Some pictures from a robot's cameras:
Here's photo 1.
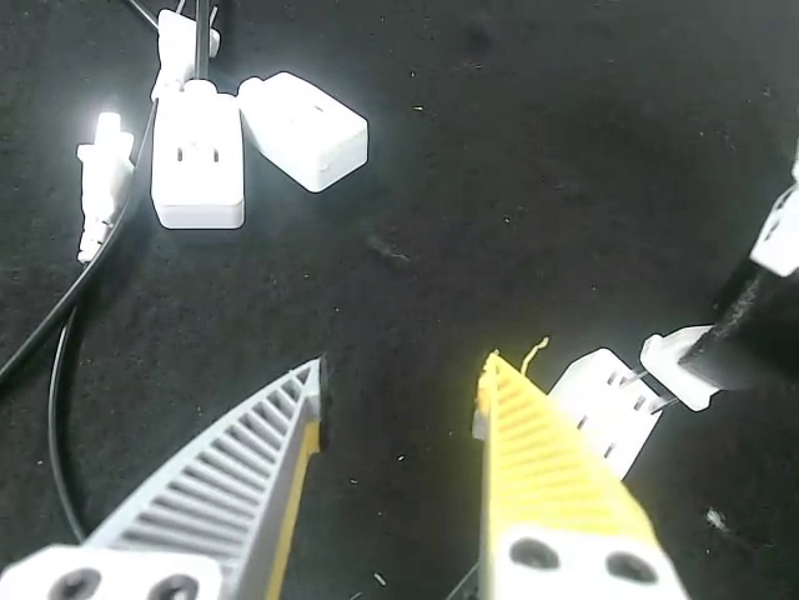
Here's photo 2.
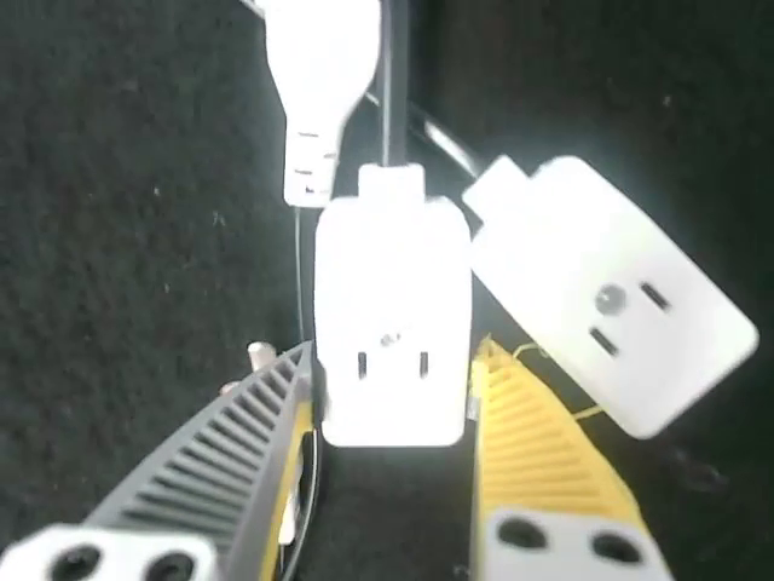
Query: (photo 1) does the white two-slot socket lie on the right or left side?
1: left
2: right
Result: 1
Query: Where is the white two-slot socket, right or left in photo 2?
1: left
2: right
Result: 2
